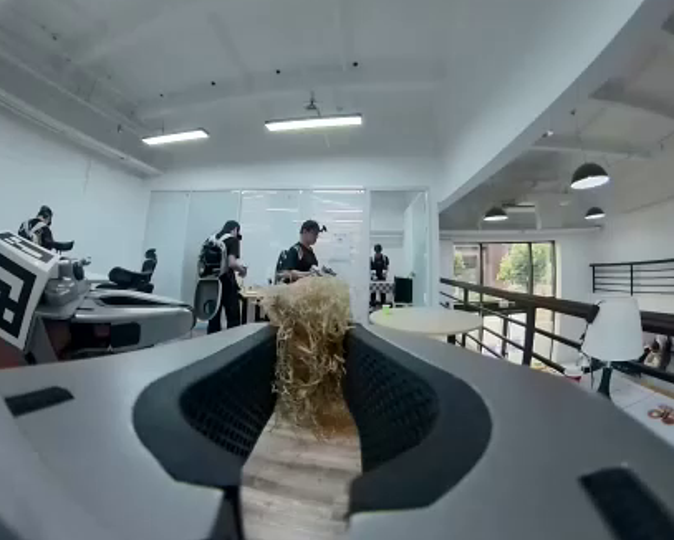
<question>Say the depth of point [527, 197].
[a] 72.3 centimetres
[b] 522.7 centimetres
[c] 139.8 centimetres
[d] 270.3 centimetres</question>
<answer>[b] 522.7 centimetres</answer>
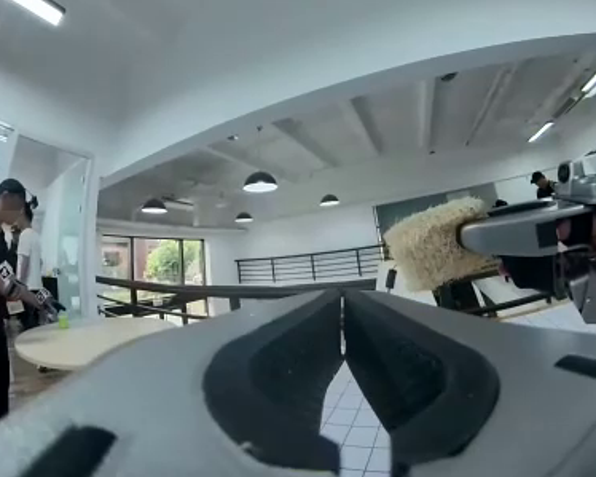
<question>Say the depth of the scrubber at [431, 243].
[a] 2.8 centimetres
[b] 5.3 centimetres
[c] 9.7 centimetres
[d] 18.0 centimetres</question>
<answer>[d] 18.0 centimetres</answer>
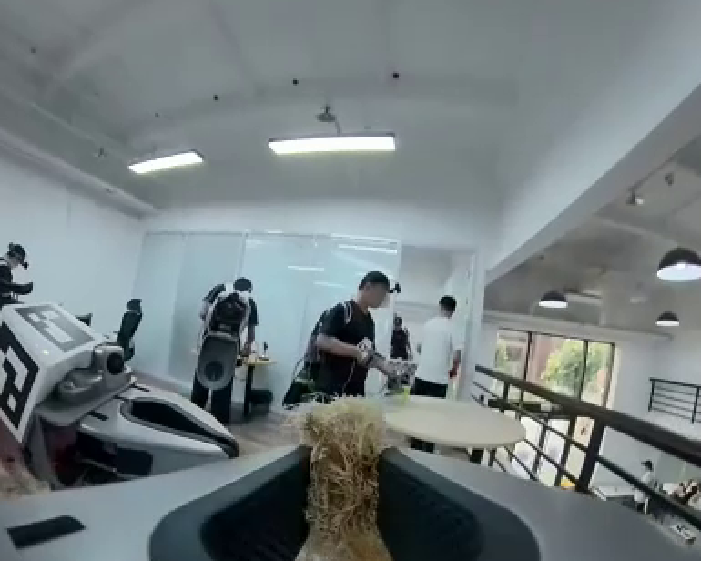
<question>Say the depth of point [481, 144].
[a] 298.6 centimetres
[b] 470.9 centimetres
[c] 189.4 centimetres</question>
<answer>[a] 298.6 centimetres</answer>
